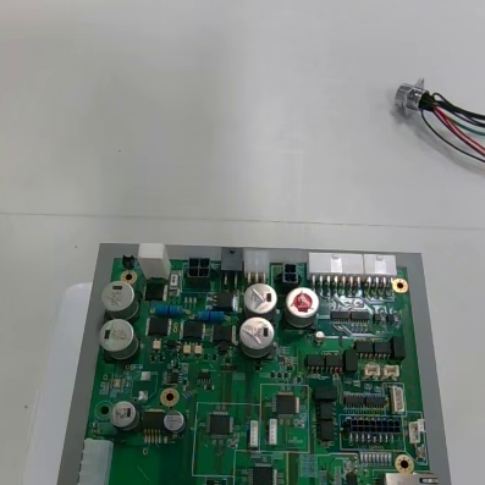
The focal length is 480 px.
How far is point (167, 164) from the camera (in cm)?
49.5
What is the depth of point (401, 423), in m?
0.245
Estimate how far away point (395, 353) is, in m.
0.258
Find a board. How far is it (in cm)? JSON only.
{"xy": [340, 415], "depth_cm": 24.7}
